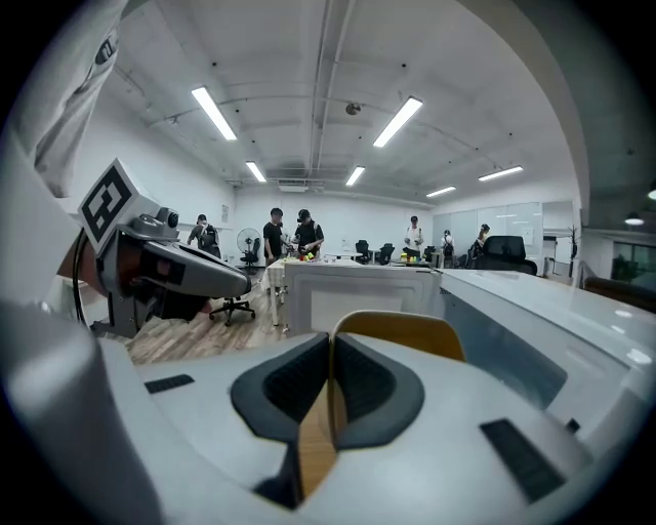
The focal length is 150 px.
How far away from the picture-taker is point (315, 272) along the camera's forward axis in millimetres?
339

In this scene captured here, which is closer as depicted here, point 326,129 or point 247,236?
point 326,129

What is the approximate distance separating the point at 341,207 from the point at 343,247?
4.523ft

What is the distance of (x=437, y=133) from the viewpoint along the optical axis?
2377mm

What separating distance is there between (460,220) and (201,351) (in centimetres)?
651.4

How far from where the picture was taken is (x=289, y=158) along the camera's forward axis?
361.9 centimetres

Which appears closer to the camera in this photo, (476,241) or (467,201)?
(476,241)

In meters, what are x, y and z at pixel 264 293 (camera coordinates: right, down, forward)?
(-1.304, 0.697, 2.797)

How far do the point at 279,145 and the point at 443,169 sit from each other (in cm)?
463.4

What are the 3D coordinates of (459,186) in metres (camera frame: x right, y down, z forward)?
(4.289, -2.418, 4.052)

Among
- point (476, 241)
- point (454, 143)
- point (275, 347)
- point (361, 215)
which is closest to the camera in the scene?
point (275, 347)

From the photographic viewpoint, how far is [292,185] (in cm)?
451.9

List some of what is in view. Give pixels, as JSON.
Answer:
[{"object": "microwave", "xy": [543, 318]}]

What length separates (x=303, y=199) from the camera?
4.911m

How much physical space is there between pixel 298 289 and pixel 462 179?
6.156 metres

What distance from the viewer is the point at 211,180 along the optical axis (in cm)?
326.0

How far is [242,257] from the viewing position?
4.487m

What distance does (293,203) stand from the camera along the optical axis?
4.836 meters
